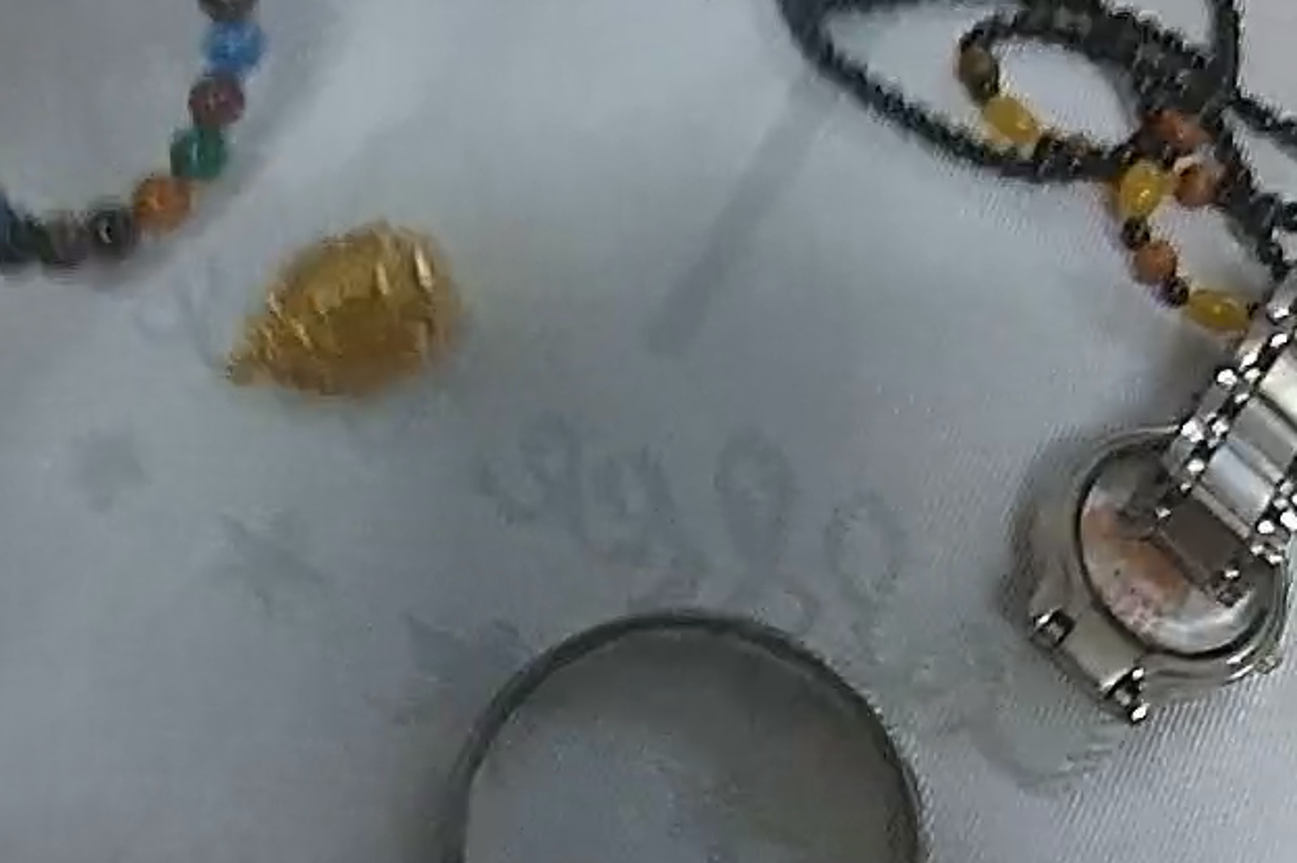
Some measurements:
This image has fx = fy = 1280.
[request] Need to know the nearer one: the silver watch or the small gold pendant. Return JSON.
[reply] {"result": "silver watch"}
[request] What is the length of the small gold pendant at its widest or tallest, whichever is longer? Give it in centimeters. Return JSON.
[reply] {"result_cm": 2.9}
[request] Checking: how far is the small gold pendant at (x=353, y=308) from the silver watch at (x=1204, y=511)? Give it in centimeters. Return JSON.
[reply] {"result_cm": 9.3}
